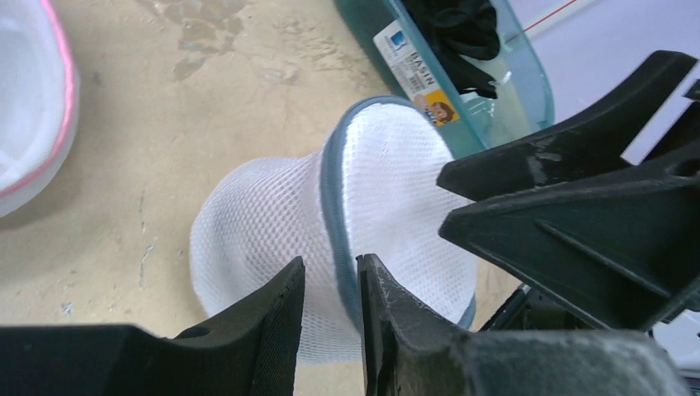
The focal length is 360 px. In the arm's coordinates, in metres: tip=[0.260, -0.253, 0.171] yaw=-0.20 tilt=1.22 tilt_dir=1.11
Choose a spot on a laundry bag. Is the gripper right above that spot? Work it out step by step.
Laundry bag: at (333, 205)
Going straight down, the gripper lands at: (317, 265)
Gap right in the image ≈ 0.004 m
Gap up in the image ≈ 0.027 m
Image right, in the arm's axes = (cos(yaw), sin(yaw)) = (cos(-0.20), sin(-0.20)) = (0.980, -0.199)
Image up, in the arm's axes = (-sin(yaw), cos(yaw)) = (0.199, 0.980)
Move = gap right · image right + gap up · image up = 0.004 · (0.980, -0.199) + 0.027 · (0.199, 0.980) = (0.009, 0.026) m
Target = tip + move = (0.260, -0.253) + (0.009, 0.026) = (0.269, -0.227) m
Length of the move = √(0.009² + 0.026²) = 0.028 m
Lined up (within 0.02 m)? 0.028 ≥ 0.02, so no
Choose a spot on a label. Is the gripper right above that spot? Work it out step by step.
Label: at (409, 69)
Going straight down, the gripper lands at: (317, 265)
Gap right in the image ≈ 0.158 m
Gap up in the image ≈ 0.236 m
Image right, in the arm's axes = (cos(yaw), sin(yaw)) = (cos(-0.20), sin(-0.20)) = (0.980, -0.199)
Image up, in the arm's axes = (-sin(yaw), cos(yaw)) = (0.199, 0.980)
Move = gap right · image right + gap up · image up = 0.158 · (0.980, -0.199) + 0.236 · (0.199, 0.980) = (0.202, 0.200) m
Target = tip + move = (0.260, -0.253) + (0.202, 0.200) = (0.462, -0.053) m
Length of the move = √(0.202² + 0.200²) = 0.284 m
Lined up (within 0.02 m)? 0.284 ≥ 0.02, so no
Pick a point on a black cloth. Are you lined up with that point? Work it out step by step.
Black cloth: at (456, 22)
Going straight down, the gripper lands at: (317, 265)
Gap right in the image ≈ 0.231 m
Gap up in the image ≈ 0.334 m
Image right, in the arm's axes = (cos(yaw), sin(yaw)) = (cos(-0.20), sin(-0.20)) = (0.980, -0.199)
Image up, in the arm's axes = (-sin(yaw), cos(yaw)) = (0.199, 0.980)
Move = gap right · image right + gap up · image up = 0.231 · (0.980, -0.199) + 0.334 · (0.199, 0.980) = (0.293, 0.281) m
Target = tip + move = (0.260, -0.253) + (0.293, 0.281) = (0.553, 0.028) m
Length of the move = √(0.293² + 0.281²) = 0.406 m
Lined up (within 0.02 m)? 0.406 ≥ 0.02, so no
